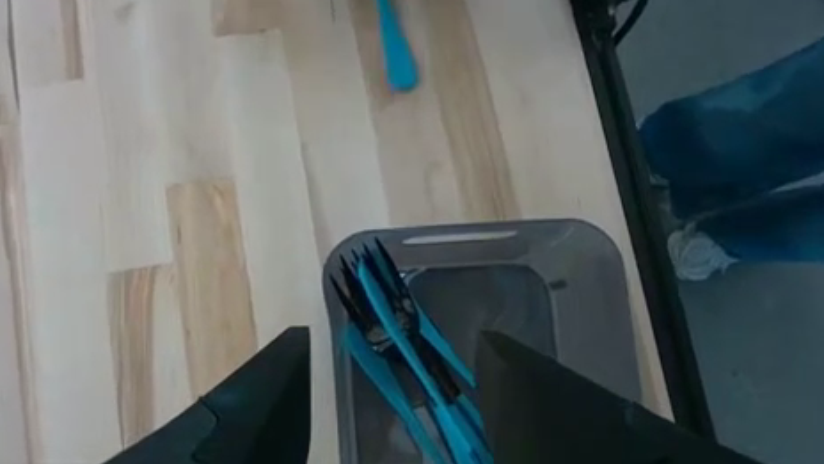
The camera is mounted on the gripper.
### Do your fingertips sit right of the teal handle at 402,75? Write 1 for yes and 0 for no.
0

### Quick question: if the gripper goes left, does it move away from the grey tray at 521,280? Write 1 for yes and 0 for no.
1

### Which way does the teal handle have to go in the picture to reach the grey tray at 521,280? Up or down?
down

